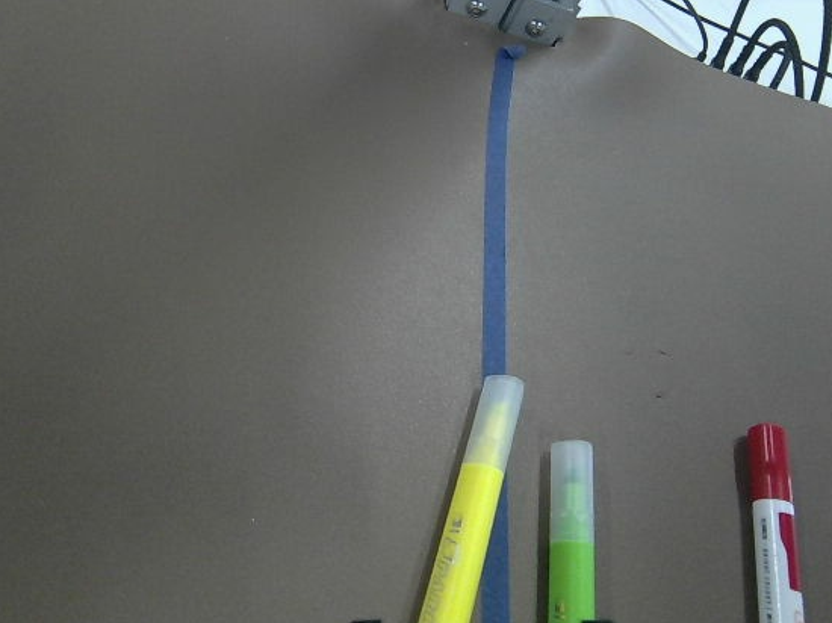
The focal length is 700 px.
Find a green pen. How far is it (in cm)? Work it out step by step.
Location: (571, 489)
Endpoints: (549, 539), (593, 539)
Apparent size = 593 - 549 = 44 px
True size: about 1.5 cm
Depth = focal length * true size / apparent size = 700 * 1.5 / 44 = 23.9 cm
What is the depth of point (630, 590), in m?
0.249
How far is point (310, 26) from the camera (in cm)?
32.4
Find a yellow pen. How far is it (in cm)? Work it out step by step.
Location: (459, 560)
Endpoints: (450, 504), (493, 514)
Apparent size = sqrt((493 - 450)^2 + (514 - 504)^2) = 44 px
True size: about 1.5 cm
Depth = focal length * true size / apparent size = 700 * 1.5 / 44 = 23.9 cm
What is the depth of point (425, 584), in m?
0.227
